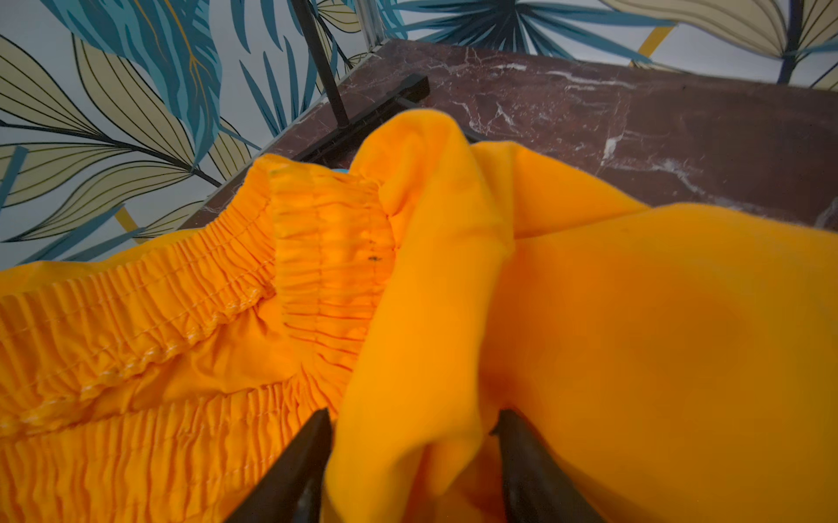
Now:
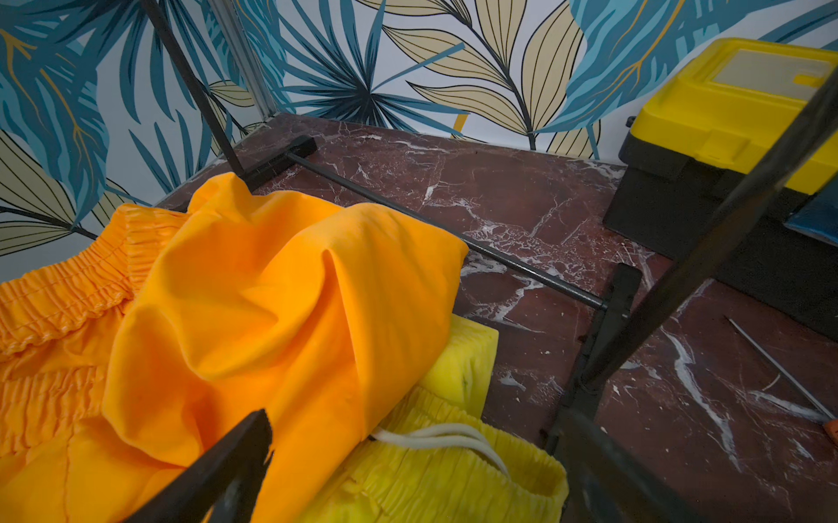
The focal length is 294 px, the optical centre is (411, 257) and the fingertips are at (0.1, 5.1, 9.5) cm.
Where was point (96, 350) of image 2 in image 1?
[229, 367]
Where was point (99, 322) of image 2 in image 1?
[230, 327]
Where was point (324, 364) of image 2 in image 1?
out of view
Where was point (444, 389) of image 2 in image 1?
out of view
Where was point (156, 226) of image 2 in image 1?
[316, 202]
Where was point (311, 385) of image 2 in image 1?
out of view
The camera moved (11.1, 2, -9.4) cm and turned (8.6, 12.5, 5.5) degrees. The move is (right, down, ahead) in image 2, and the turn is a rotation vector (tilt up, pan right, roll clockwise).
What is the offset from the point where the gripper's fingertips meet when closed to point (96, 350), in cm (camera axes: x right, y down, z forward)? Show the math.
Match in image 1: (229, 367)
Lens distortion: small
Without the rotation = (229, 367) rotated by (-8.6, -12.5, -5.5) degrees = (120, 475)
Disparity in y = 475 - 350 = 125 px
Pixels from centre = 475 - 257 = 218 px
Depth = (focal length × move down - pixels from centre × move ahead) / disparity = (294 × 2 - 218 × (-9.4)) / 125 = (588 - (-2049.2)) / 125 = 2637.2 / 125 = 21.1 cm
Right of the camera ≈ -22.7 cm
Down from the camera ≈ 6.2 cm
From the fingertips = (right, down, depth) - fingertips = (-22.7, 6.2, 21.1) - (0.1, 5.1, 9.5) = (-22.8, 1.1, 11.6) cm
Is that point where the fingertips would close? no
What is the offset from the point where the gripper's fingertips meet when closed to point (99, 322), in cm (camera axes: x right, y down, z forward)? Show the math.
Match in image 1: (230, 327)
Lens distortion: small
Without the rotation = (230, 327) rotated by (-8.6, -12.5, -5.5) degrees = (123, 420)
Disparity in y = 420 - 322 = 98 px
Pixels from centre = 420 - 257 = 163 px
Depth = (focal length × move down - pixels from centre × move ahead) / disparity = (294 × 2 - 163 × (-9.4)) / 98 = (588 - (-1532.2)) / 98 = 2120.2 / 98 = 21.6 cm
Right of the camera ≈ -23.0 cm
Down from the camera ≈ 4.5 cm
From the fingertips = (right, down, depth) - fingertips = (-23.0, 4.5, 21.6) - (0.1, 5.1, 9.5) = (-23.1, -0.6, 12.1) cm
Is that point where the fingertips would close? no
